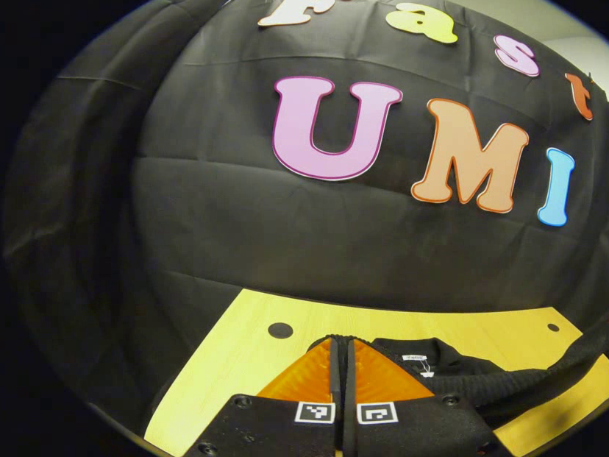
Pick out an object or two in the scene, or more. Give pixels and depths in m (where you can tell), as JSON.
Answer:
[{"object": "black garment", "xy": [456, 368], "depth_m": 0.283}, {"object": "ribbed band", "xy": [538, 378]}, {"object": "yellow table", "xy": [243, 360], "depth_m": 0.329}]

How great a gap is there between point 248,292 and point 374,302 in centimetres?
33.1

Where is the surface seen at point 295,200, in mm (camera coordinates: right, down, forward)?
(-22, -72, 532)

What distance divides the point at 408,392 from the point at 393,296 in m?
0.555

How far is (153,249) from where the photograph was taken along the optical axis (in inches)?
24.36

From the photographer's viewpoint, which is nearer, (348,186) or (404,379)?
(404,379)

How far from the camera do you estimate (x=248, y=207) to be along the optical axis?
1.803 ft

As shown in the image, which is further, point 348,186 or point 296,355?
point 348,186

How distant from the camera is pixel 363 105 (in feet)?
1.514

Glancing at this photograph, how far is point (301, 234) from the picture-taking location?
550mm

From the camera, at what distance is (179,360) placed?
66.9 centimetres

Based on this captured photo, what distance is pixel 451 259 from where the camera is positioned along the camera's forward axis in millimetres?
510

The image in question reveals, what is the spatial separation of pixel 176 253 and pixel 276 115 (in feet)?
1.647

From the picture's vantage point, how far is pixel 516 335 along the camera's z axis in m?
0.370

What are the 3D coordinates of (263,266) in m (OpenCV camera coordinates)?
(-0.107, 0.108, 0.585)

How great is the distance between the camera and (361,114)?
1.535 feet

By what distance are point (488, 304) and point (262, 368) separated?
67.4 centimetres

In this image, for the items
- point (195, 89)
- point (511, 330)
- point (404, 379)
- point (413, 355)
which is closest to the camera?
point (404, 379)
